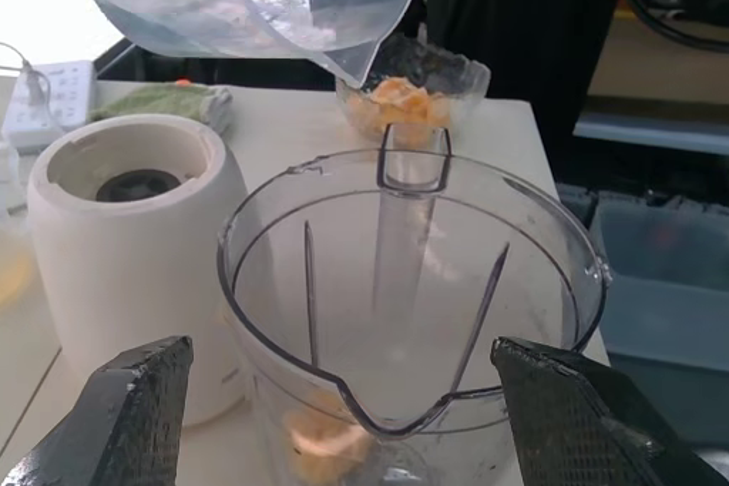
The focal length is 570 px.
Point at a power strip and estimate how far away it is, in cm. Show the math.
Location: (29, 130)
Edges: (7, 107), (91, 107)
Apparent span = 91 - 7 = 84 px
Physical span ~ 9.2 cm
Depth = focal length * physical span / apparent span = 570 * 9.2 / 84 = 62.4 cm
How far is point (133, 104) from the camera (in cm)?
62.3
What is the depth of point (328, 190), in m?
0.244
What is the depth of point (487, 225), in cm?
23.3
